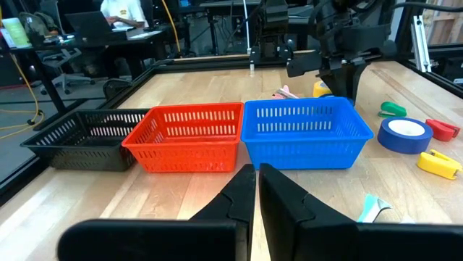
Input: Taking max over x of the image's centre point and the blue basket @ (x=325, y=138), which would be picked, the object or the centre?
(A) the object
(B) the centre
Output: A
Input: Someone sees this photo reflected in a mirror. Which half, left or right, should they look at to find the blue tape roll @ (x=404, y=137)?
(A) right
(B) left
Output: B
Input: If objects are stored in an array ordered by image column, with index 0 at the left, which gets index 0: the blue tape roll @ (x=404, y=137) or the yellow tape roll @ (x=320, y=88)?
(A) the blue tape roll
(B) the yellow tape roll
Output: B
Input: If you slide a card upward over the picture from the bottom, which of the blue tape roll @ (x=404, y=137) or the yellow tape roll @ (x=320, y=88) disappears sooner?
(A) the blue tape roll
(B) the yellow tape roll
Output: A
